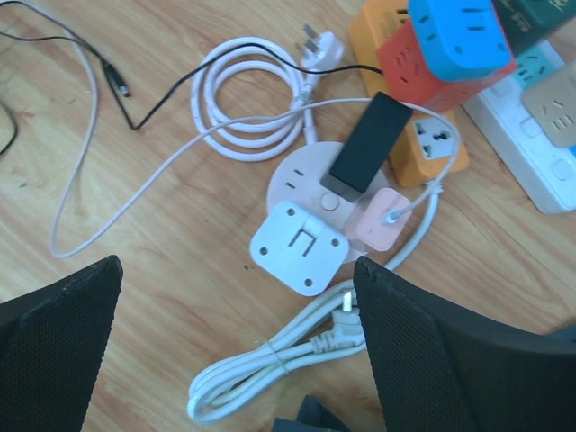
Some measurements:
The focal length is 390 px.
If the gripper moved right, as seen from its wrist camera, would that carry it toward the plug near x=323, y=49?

yes

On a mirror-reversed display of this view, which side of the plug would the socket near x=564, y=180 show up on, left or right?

left

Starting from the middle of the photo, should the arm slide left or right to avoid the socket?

left

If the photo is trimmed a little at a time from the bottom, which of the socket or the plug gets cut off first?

the socket

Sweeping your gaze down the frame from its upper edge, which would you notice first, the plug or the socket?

the plug

